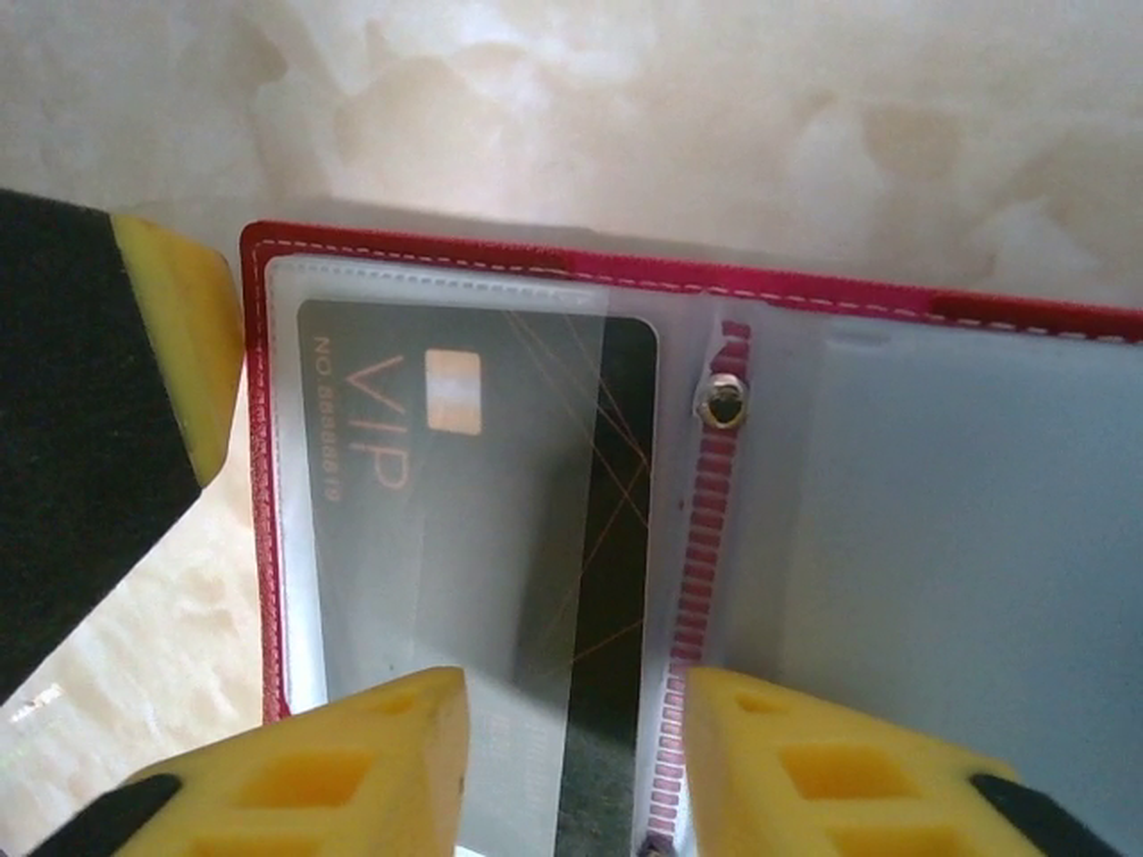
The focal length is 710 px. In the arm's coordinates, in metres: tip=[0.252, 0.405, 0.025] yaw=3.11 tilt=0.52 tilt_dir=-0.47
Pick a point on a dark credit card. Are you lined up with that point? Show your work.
Dark credit card: pixel (483, 518)
Going straight down, the gripper lands at: (600, 673)
Error right in the image ≈ -0.018 m
Error up in the image ≈ 0.021 m
Image right, in the arm's axes = (cos(yaw), sin(yaw)) = (cos(3.11), sin(3.11)) = (-1.000, 0.032)
Image up, in the arm's axes = (-sin(yaw), cos(yaw)) = (-0.032, -1.000)
Move = error right × image right + error up × image up = -0.018 × (-1.000, 0.032) + 0.021 × (-0.032, -1.000) = (0.017, -0.022) m
New position = tip + move = (0.252, 0.405) + (0.017, -0.022) = (0.269, 0.383) m
Length of the move = √(0.017² + (-0.022)²) = 0.028 m
Lined up (within 0.02 m)? 0.028 ≥ 0.02, so no
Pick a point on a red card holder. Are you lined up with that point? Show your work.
Red card holder: pixel (449, 252)
Going straight down, the gripper lands at: (600, 673)
Error right in the image ≈ -0.025 m
Error up in the image ≈ 0.058 m
Image right, in the arm's axes = (cos(yaw), sin(yaw)) = (cos(3.11), sin(3.11)) = (-1.000, 0.032)
Image up, in the arm's axes = (-sin(yaw), cos(yaw)) = (-0.032, -1.000)
Move = error right × image right + error up × image up = -0.025 × (-1.000, 0.032) + 0.058 × (-0.032, -1.000) = (0.023, -0.059) m
New position = tip + move = (0.252, 0.405) + (0.023, -0.059) = (0.275, 0.346) m
Length of the move = √(0.023² + (-0.059)²) = 0.063 m
Lined up (within 0.02 m)? 0.063 ≥ 0.02, so no
